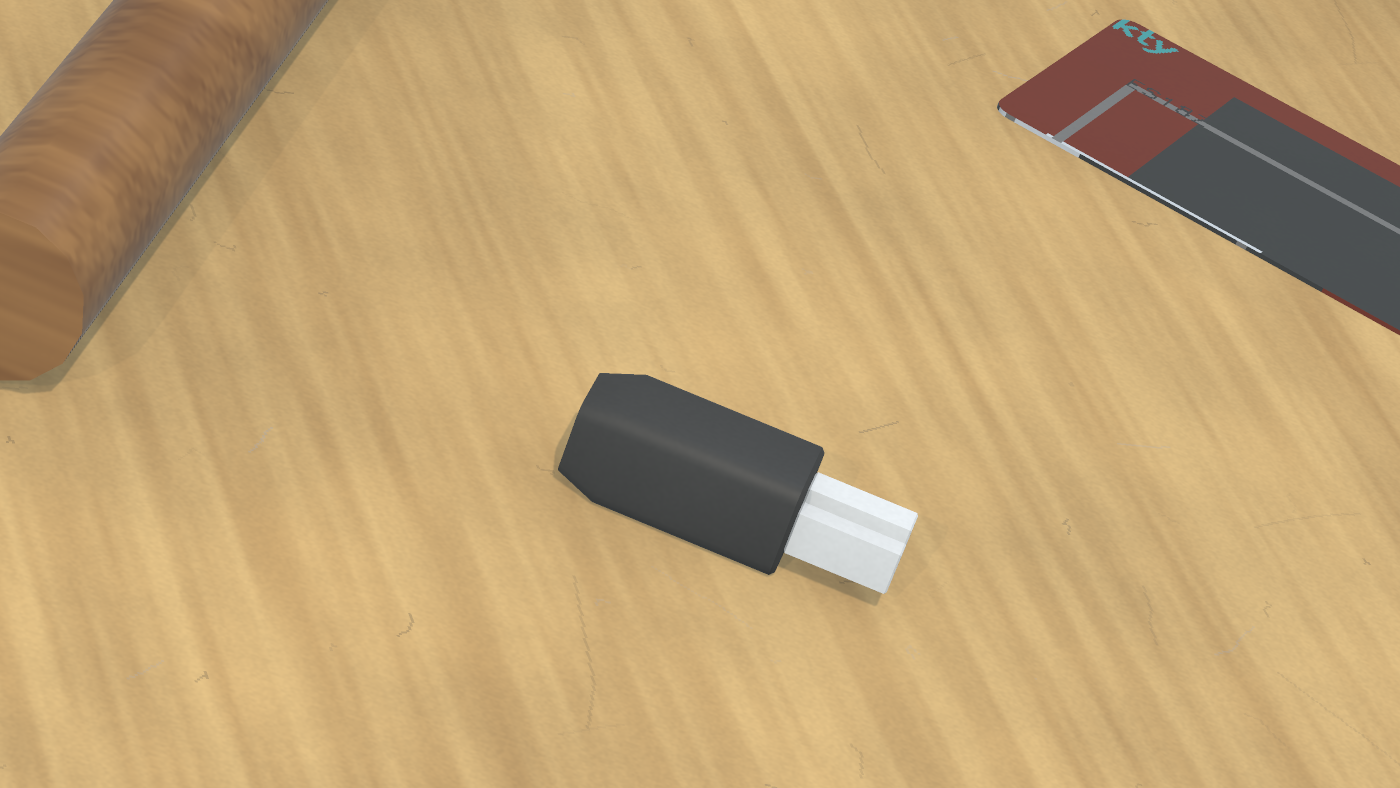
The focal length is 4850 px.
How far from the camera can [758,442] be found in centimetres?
65.5

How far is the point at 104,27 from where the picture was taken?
67.6 cm

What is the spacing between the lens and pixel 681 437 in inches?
25.60

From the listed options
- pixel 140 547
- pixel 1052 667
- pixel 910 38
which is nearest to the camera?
pixel 140 547

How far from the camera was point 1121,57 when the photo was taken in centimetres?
82.3

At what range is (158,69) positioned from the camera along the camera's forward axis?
66.5 centimetres

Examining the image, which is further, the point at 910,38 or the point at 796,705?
the point at 910,38

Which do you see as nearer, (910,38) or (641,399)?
(641,399)

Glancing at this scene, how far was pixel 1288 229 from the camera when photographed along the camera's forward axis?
789mm

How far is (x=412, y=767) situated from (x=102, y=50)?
0.127m

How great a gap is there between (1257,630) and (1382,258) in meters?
0.125

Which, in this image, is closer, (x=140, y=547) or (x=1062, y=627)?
(x=140, y=547)

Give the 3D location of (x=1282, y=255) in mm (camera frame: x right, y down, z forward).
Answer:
(94, -22, 781)

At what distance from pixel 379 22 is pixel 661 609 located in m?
0.148

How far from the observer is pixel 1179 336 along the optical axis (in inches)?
29.49

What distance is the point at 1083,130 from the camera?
0.796m

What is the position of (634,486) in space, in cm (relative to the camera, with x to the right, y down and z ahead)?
(-0.9, 1.2, 65.3)

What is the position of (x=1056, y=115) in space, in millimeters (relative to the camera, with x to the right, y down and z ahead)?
(59, -46, 797)

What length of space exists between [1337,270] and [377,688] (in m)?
0.233

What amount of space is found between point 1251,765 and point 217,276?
0.158m

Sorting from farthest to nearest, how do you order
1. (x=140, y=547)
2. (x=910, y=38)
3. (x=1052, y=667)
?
(x=910, y=38) → (x=1052, y=667) → (x=140, y=547)

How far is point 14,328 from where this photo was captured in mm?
629

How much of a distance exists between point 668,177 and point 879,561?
0.109 meters
